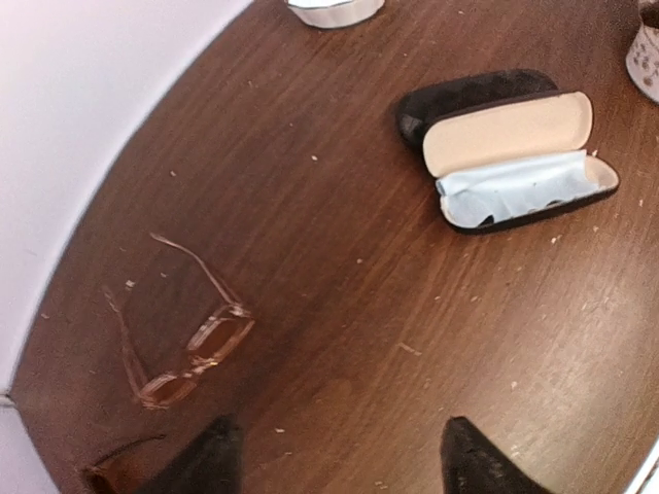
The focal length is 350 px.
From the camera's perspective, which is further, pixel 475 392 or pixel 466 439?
pixel 475 392

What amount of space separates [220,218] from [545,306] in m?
0.310

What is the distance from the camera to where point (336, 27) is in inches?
14.53

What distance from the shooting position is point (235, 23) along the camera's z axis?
43.2 cm

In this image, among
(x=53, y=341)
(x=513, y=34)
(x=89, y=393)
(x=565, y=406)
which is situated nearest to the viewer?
(x=565, y=406)

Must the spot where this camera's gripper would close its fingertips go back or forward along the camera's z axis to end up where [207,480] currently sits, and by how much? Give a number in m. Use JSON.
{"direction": "back", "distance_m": 0.024}

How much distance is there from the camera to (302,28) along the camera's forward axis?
15.25 inches

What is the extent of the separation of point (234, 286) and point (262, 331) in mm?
52

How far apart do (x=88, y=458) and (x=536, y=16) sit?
0.791 m

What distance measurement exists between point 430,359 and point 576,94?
0.805 ft

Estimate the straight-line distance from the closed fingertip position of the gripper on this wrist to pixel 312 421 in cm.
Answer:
19.2

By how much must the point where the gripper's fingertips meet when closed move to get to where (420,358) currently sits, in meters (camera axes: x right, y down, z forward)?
(0.063, 0.026, 0.164)

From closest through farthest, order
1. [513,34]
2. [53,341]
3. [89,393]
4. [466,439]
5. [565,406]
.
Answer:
[466,439] → [565,406] → [513,34] → [89,393] → [53,341]

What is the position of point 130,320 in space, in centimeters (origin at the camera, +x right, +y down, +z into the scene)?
(-23.5, 7.1, 33.9)

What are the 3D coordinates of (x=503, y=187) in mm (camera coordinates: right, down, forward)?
(134, -57, 259)

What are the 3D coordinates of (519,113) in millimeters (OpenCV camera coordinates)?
(140, -111, 229)

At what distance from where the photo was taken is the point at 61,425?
337 millimetres

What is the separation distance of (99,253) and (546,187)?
50.6cm

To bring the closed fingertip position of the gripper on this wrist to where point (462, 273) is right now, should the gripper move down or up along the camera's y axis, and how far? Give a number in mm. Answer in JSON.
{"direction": "up", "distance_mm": 40}

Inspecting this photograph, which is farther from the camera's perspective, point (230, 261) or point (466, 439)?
point (230, 261)

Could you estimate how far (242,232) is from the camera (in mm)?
326

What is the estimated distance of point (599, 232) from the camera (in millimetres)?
241

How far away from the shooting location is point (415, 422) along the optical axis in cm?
24.5

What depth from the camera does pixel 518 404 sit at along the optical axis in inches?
8.96

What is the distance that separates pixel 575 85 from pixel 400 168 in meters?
0.219

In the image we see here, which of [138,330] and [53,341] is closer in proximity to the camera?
[138,330]

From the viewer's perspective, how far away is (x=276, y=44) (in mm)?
389
